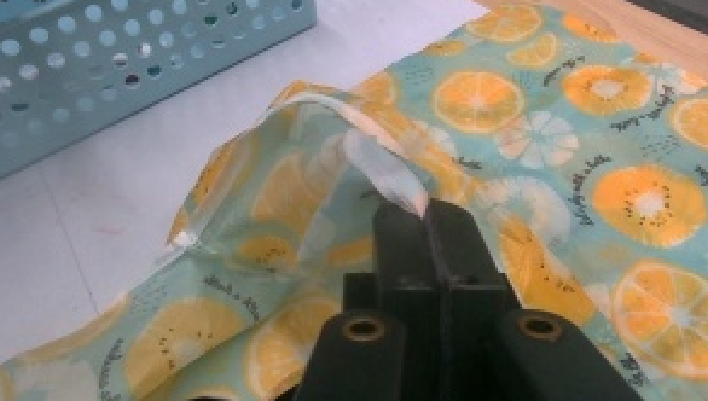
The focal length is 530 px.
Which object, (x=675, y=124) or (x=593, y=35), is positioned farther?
(x=593, y=35)

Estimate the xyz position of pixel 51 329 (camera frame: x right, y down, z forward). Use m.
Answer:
(-0.139, 0.060, 0.243)

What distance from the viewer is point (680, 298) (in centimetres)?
20.3

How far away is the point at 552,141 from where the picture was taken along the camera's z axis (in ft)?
0.873

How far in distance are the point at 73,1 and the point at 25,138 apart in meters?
0.087

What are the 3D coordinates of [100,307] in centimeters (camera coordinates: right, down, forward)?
(-11.8, 5.0, 24.8)

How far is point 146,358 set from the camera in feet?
0.625

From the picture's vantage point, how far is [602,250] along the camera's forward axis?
222 millimetres

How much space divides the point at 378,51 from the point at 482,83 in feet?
0.264

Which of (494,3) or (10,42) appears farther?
(494,3)

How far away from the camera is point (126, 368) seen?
0.613 ft

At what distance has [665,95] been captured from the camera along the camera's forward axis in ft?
0.878

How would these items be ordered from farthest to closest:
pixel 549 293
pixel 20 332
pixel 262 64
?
pixel 262 64
pixel 20 332
pixel 549 293

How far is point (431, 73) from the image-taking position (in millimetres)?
311

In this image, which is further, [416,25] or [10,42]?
[416,25]

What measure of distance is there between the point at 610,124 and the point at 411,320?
0.228 meters

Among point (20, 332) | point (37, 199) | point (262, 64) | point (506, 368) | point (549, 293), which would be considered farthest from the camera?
point (262, 64)

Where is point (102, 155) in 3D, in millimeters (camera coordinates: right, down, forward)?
(-150, -27, 318)

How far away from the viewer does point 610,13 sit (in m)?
0.369

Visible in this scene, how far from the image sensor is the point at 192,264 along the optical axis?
0.704 feet

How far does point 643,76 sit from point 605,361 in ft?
0.877

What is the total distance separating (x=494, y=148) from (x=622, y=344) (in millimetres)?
115
